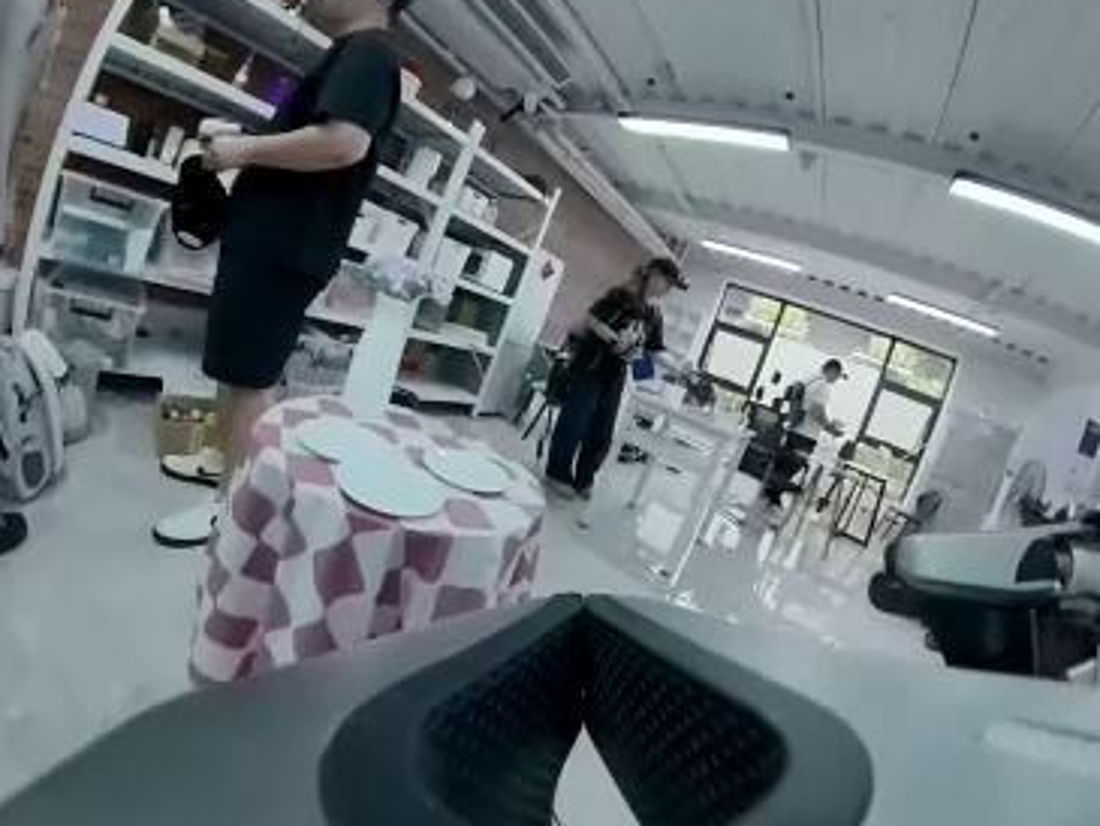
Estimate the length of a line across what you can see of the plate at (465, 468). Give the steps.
True span: about 15.5 cm
Edge pixels: (422, 459), (509, 480)
Span in pixels = sqrt((509 - 422)^2 + (480 - 459)^2) = 89 px
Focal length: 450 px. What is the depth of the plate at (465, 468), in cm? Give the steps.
Depth = focal length * true span / span in pixels = 450 * 15.5 / 89 = 78.4 cm
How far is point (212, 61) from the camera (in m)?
1.436
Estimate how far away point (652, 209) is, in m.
5.059
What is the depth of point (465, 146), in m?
2.596
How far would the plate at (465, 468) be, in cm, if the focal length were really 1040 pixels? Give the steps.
Depth = focal length * true span / span in pixels = 1040 * 15.5 / 89 = 181.1 cm
